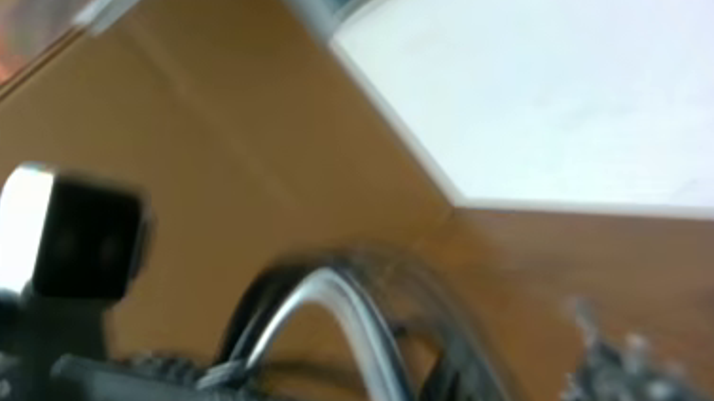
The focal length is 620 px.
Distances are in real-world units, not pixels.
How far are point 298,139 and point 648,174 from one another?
490 millimetres

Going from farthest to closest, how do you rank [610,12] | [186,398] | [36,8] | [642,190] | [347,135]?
1. [347,135]
2. [36,8]
3. [642,190]
4. [610,12]
5. [186,398]

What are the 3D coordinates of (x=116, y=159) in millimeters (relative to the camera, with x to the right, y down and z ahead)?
(-354, -60, 864)

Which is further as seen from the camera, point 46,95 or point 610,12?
point 46,95

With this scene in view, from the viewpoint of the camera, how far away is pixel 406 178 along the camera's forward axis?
103.3 centimetres

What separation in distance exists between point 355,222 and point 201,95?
0.32 metres

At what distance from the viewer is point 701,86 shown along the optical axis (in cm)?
54.2

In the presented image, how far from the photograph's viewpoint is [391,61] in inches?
35.10

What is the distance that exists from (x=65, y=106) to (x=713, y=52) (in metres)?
0.77

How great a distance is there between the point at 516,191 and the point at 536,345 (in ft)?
0.95

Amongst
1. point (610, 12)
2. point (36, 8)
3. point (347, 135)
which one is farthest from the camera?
point (347, 135)

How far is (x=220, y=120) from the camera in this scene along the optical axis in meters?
0.92

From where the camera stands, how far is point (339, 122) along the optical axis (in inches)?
38.90

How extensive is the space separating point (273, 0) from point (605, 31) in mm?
537

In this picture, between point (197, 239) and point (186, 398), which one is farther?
point (197, 239)

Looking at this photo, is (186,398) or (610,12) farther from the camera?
(610,12)

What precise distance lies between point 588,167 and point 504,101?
119mm

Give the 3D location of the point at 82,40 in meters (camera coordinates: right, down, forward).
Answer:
(-0.401, -0.234, 0.844)

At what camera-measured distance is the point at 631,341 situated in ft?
1.90

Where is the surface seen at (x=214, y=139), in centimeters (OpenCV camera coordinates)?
(-21.7, -9.4, 91.6)

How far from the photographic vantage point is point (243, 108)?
0.93 meters

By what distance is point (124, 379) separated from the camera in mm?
159

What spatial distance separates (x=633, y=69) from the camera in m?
0.58
